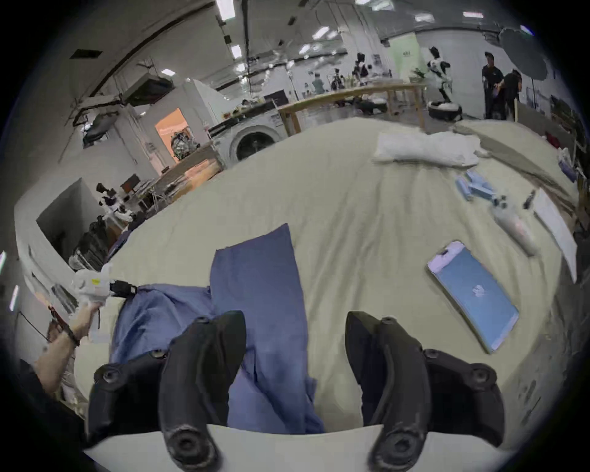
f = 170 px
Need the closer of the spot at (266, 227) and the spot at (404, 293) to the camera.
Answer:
The spot at (404, 293).
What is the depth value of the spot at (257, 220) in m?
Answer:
0.394m.
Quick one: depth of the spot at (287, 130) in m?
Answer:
1.315m.
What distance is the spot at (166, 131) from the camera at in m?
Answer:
4.326m.
